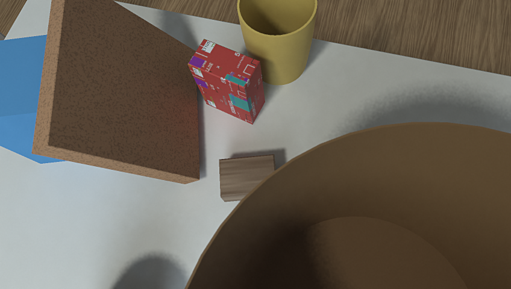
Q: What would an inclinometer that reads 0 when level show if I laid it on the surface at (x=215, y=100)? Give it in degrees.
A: 90
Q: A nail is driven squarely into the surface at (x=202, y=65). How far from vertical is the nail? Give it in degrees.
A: 1
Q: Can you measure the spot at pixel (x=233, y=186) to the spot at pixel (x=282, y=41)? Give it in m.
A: 0.123
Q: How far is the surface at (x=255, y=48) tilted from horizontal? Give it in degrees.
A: 88
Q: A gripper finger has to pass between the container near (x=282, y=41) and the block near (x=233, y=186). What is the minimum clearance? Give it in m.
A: 0.076
